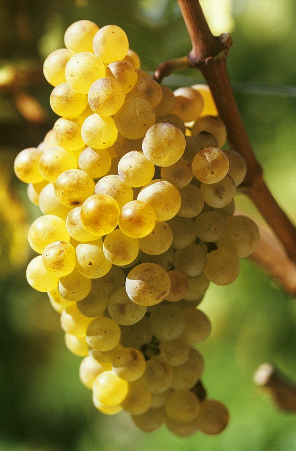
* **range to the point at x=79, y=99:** 240 mm
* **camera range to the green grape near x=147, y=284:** 221 mm
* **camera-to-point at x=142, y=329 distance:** 252 mm
